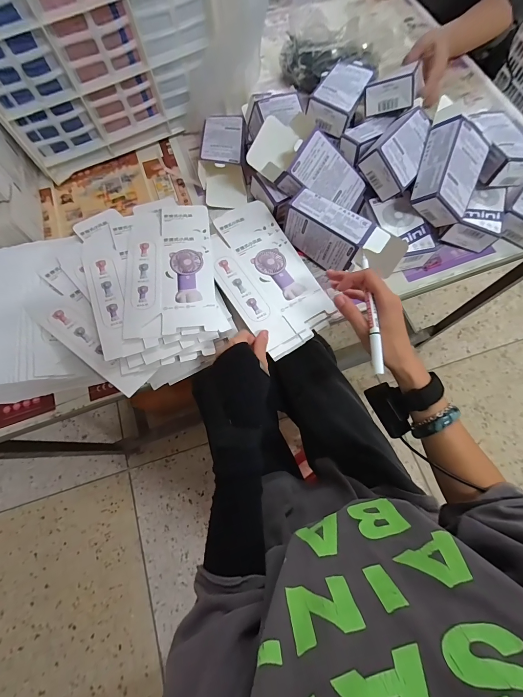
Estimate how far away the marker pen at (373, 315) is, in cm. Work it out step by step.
Edges: (364, 253), (379, 376)
True size across the line of sight ~ 14.8 cm
Size in the image = sqrt((379 - 364)**2 + (376 - 253)**2) = 124 px
Focal length ~ 300 px
Distance = focal length * true size / size in the image = 300 * 14.8 / 124 = 35.8 cm
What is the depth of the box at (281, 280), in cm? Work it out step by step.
Edges: (221, 215), (308, 340)
True size across the line of sight ~ 24.5 cm
Size in the image = sqrt((308 - 221)**2 + (340 - 215)**2) = 152 px
Distance = focal length * true size / size in the image = 300 * 24.5 / 152 = 48.4 cm
